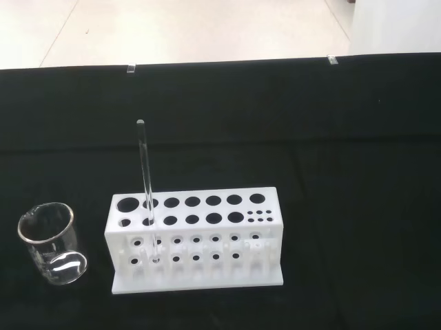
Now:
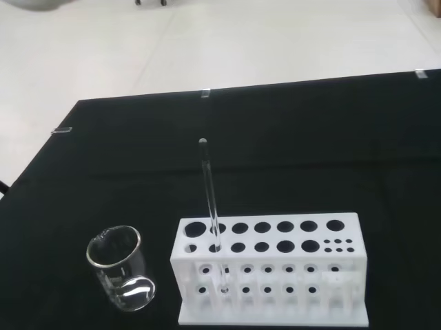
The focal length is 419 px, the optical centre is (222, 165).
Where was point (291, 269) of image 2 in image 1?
[217, 239]
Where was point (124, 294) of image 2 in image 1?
[54, 269]
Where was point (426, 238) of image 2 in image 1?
[332, 208]
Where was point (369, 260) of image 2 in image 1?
[284, 228]
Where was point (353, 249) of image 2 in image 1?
[272, 219]
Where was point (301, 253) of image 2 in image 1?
[227, 223]
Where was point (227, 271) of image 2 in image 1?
[158, 243]
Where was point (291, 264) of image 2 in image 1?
[218, 234]
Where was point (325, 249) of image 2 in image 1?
[248, 220]
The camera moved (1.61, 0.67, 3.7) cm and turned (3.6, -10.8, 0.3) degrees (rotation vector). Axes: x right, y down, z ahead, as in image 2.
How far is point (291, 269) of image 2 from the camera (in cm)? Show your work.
Match in image 1: (217, 239)
Lens distortion: small
Corrected for the turn = (217, 239) rotated by (-3.6, 10.8, -0.3) degrees = (298, 268)
Shift in x = 298 - 291 = 7 px, too small to triangulate
Depth by eye ≈ 49.3 cm
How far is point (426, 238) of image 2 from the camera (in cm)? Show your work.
Match in image 1: (332, 208)
Lens distortion: small
Corrected for the turn = (332, 208) rotated by (-3.6, 10.8, -0.3) degrees = (424, 238)
Shift in x = 424 - 426 = -2 px, too small to triangulate
Depth by eye ≈ 59.0 cm
